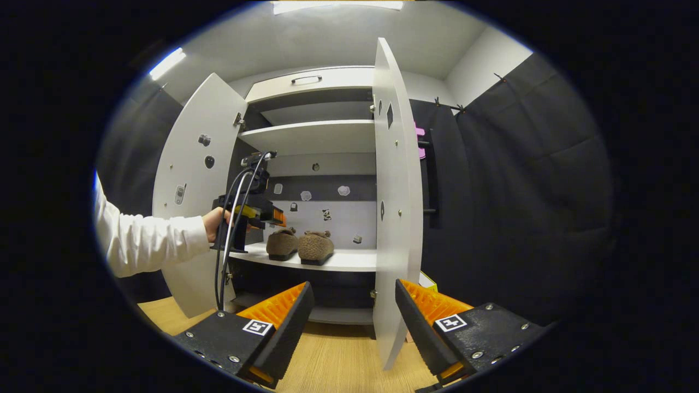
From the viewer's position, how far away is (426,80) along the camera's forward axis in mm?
1507

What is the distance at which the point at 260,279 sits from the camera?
0.617m

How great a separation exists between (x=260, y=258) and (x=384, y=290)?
36.5cm

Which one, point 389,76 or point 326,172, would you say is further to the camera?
point 326,172

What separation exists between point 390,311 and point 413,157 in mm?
244

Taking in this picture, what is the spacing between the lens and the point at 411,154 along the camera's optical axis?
0.578 feet

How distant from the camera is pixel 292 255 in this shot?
0.509 m

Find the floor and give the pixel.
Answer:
[338,359]

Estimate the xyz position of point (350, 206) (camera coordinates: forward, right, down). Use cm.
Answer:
(73.2, 0.1, 2.9)

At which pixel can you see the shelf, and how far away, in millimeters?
[349,261], 469 millimeters

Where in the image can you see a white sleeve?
(142, 240)

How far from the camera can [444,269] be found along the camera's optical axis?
0.760 metres

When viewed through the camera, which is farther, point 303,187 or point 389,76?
point 303,187

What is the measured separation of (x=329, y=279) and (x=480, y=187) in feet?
3.088

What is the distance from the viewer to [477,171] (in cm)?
79.8

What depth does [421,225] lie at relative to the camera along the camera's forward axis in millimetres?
164

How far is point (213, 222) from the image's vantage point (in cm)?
27.1

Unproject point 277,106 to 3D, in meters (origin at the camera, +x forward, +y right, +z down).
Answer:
(0.552, -0.287, -0.424)

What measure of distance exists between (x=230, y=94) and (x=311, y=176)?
0.528 metres

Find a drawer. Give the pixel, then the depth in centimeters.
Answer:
(308, 81), 48.3 centimeters
